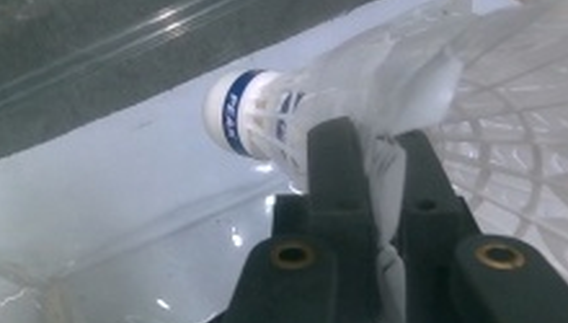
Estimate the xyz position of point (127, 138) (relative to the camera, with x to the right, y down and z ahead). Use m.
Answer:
(-0.099, -0.015, 0.364)

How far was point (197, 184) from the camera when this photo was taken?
346mm

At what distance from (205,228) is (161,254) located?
0.093 ft

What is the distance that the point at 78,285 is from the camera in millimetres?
321

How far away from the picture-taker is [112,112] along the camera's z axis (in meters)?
0.374

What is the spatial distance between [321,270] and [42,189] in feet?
1.053

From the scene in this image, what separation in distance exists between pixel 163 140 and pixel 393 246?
29.6cm

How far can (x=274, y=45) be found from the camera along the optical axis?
37.8cm

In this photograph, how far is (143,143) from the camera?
1.188 feet

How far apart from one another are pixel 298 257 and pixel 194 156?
28.7 cm

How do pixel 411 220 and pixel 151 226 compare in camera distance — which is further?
pixel 151 226

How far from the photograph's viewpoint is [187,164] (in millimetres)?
352

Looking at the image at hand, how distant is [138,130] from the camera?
366 millimetres

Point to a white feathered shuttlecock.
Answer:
(489,94)

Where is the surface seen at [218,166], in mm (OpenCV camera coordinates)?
(-40, 3, 350)

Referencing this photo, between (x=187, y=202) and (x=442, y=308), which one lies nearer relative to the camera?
(x=442, y=308)

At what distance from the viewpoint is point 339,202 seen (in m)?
0.083
